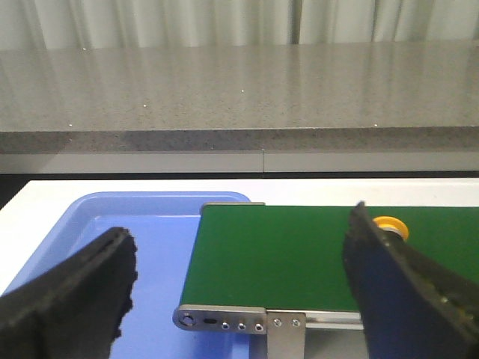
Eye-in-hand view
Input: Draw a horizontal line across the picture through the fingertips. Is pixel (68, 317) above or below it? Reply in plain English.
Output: In the picture, pixel (68, 317) is below the fingertips.
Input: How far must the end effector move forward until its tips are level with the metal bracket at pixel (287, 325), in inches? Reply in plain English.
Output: The approach-axis offset between the TCP and the metal bracket at pixel (287, 325) is 6.3 inches.
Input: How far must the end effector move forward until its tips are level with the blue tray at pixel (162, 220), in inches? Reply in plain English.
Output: The approach-axis offset between the TCP and the blue tray at pixel (162, 220) is 14.6 inches.
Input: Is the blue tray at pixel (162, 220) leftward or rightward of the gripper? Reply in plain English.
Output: For alignment with the blue tray at pixel (162, 220), the direction of travel is left.
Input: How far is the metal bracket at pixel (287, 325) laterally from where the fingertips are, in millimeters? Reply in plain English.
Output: The left/right displacement of the metal bracket at pixel (287, 325) relative to the tool tip is 44 millimeters right.
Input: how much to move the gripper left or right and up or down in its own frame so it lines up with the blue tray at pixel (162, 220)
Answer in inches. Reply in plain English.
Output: In the gripper's own frame, pointing the fingers straight at the blue tray at pixel (162, 220) calls for a shift of 4.2 inches left and 7.4 inches down.
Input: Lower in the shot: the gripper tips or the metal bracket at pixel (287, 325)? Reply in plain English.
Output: In the shot, the metal bracket at pixel (287, 325) appears lower than the gripper tips.
